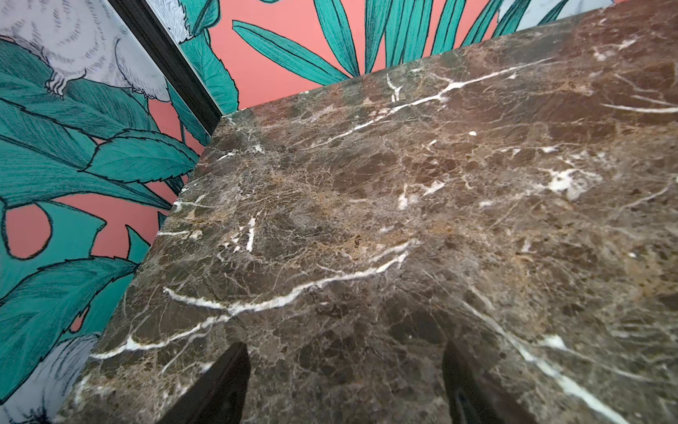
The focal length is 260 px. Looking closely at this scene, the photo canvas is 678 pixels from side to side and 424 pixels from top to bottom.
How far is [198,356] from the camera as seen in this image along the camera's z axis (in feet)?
0.66

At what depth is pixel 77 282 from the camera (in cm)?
27.8

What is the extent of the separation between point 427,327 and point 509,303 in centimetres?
5.1

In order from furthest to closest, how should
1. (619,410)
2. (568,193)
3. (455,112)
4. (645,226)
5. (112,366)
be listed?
(455,112), (112,366), (568,193), (645,226), (619,410)

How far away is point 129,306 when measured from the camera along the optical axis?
9.97 inches

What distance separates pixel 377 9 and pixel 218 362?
0.42 metres

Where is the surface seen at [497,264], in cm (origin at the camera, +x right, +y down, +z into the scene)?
(10.6, 3.2, 17.5)

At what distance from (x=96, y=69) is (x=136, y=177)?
12.8 cm

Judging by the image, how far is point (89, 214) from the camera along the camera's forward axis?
0.29m

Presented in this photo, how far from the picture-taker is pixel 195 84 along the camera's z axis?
438 mm

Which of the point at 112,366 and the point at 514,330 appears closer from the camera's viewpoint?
the point at 514,330

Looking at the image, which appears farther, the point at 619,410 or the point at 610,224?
the point at 610,224

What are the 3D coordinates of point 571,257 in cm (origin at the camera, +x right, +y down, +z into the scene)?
(14.6, 2.6, 16.3)

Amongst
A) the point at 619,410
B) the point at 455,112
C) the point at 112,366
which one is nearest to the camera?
the point at 619,410

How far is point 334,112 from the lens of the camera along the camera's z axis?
0.35 meters

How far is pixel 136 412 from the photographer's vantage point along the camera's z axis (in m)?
0.19

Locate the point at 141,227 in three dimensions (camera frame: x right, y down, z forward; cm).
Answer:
(-26.1, 1.9, 35.0)

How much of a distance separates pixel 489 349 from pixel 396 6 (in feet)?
1.29

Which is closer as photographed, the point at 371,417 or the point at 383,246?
the point at 371,417

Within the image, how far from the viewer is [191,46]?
406 mm

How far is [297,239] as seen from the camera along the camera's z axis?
0.24 metres

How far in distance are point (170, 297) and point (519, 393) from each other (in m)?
0.27

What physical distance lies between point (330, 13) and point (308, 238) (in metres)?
0.31
